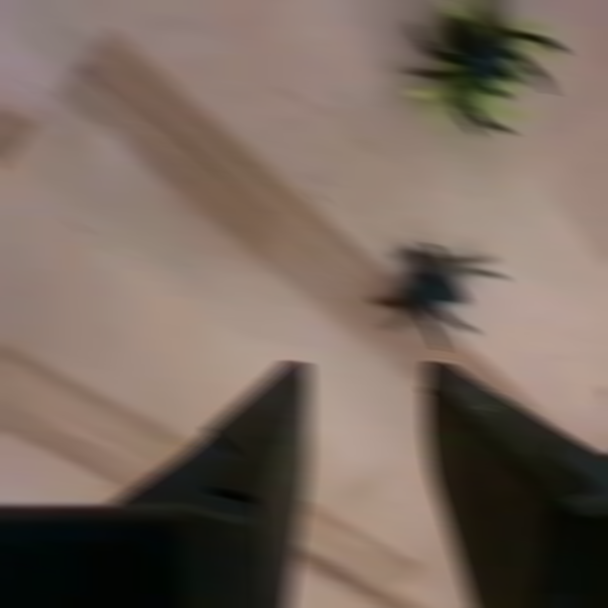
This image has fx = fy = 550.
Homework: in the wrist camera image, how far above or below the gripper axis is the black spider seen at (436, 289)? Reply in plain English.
You need 0.5 cm up.
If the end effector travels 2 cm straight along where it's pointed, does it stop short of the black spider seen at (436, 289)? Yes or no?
Yes.
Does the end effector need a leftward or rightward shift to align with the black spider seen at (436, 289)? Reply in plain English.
From what I can see, right.
